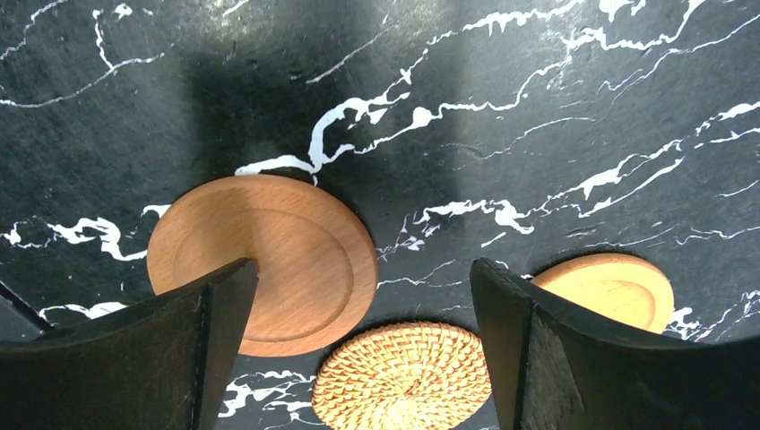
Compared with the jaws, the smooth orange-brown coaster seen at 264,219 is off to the left.
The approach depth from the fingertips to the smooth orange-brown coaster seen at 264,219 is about 1.0cm.
